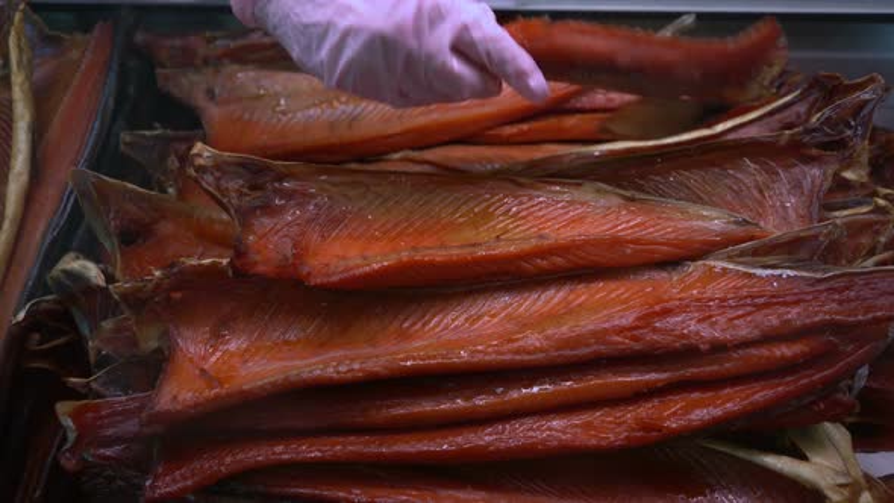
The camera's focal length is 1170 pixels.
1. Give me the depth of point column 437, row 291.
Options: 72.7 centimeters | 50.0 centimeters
72.7 centimeters
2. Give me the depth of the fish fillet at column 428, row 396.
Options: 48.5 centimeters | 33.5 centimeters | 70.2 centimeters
70.2 centimeters
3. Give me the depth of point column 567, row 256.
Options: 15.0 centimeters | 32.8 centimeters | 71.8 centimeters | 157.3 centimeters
71.8 centimeters
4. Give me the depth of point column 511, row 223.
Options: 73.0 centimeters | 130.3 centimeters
73.0 centimeters
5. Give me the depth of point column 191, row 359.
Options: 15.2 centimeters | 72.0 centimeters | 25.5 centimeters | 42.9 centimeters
72.0 centimeters
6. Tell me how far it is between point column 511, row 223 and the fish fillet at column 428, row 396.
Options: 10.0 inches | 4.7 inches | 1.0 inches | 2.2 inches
4.7 inches
